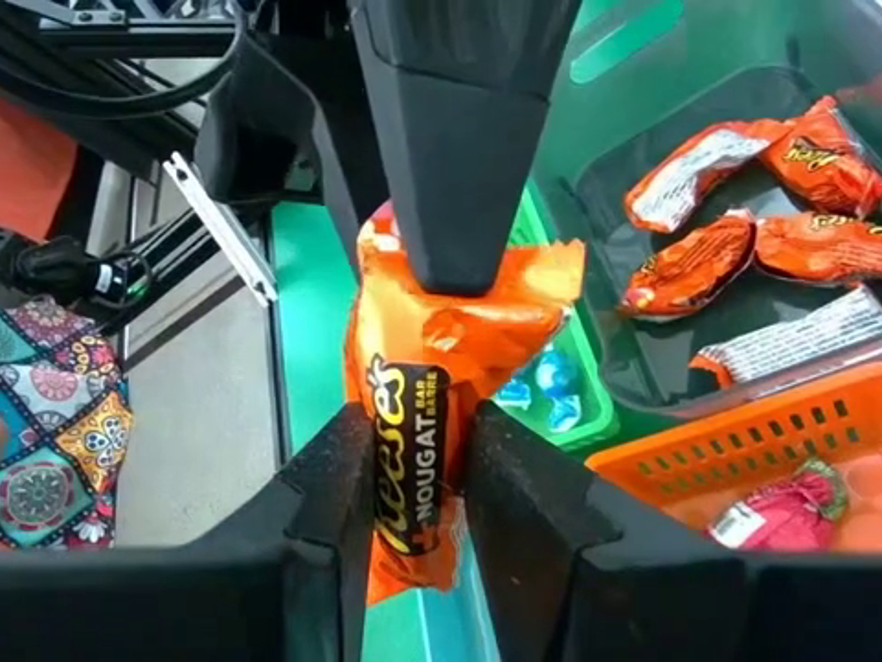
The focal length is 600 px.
2 centimeters of clearance, enough for the orange-wrapped candy at x=680, y=278? Answer yes or no.
no
Work out which of the orange-wrapped candy at x=680, y=278 and the orange bin is closer to the camera.
the orange bin
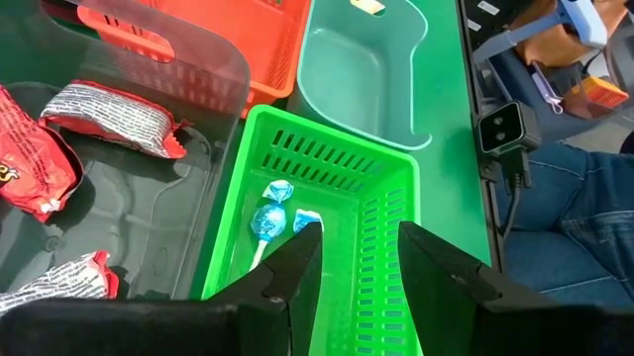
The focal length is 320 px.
6 centimeters of clearance, enough for the packet at x=100, y=112? Answer yes or no.
yes
Work out which of the packet at x=100, y=112 and the orange bin at x=261, y=25 is closer to the camera.
the packet
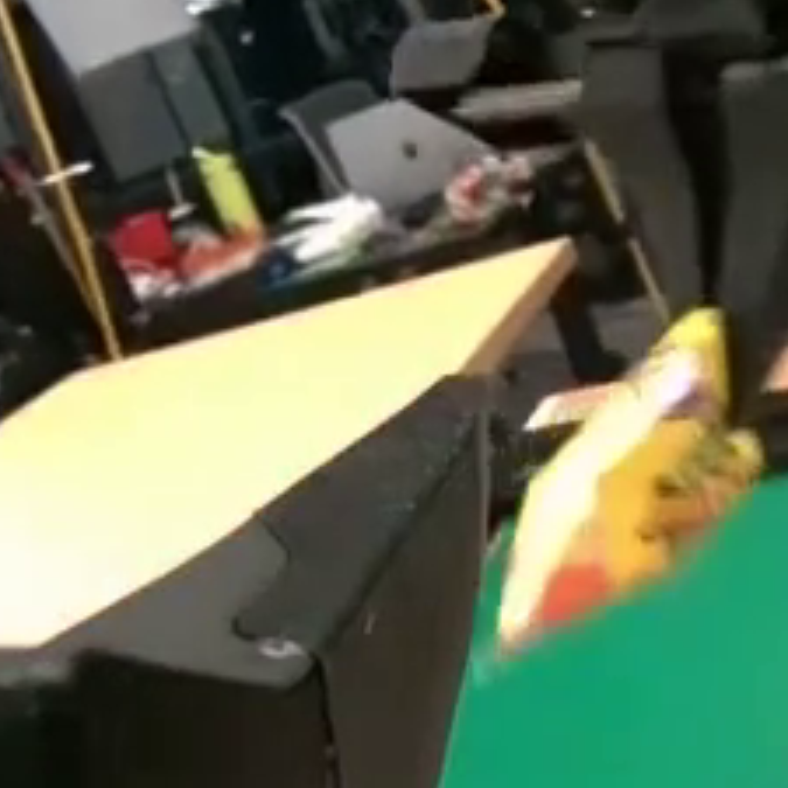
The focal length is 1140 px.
2 centimeters of clearance, enough for the yellow packet? Answer yes or no.
no
